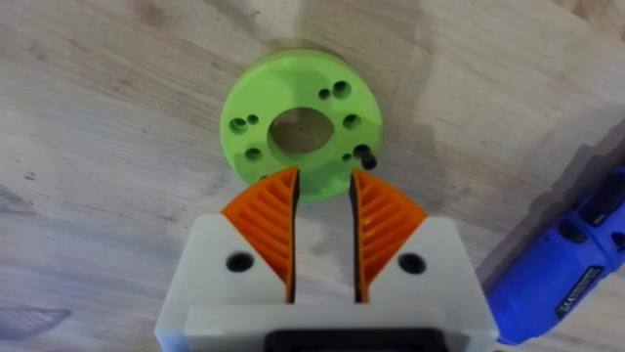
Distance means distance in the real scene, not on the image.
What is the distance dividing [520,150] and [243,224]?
0.186 meters

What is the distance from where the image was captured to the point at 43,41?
0.598ft

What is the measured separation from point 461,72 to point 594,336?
1.012 feet

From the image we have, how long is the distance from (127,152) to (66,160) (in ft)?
0.125

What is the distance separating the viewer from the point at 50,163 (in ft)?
0.714

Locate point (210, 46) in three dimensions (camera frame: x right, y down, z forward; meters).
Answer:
(-0.056, -0.065, 0.187)

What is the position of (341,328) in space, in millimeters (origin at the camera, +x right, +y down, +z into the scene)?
(7, 42, 95)

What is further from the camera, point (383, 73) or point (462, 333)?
point (383, 73)

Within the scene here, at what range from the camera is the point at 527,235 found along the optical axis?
26.6 cm

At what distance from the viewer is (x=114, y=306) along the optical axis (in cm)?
28.6

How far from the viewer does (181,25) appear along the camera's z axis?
181 millimetres

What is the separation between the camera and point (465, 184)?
23.9 centimetres

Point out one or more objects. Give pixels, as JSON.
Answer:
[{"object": "ring", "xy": [297, 123]}]

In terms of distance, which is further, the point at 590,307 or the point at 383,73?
the point at 590,307

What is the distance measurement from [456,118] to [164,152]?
0.583 feet

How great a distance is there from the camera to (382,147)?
0.222 metres

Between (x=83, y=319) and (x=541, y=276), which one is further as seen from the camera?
(x=83, y=319)

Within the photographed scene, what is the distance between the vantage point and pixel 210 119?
20.8cm
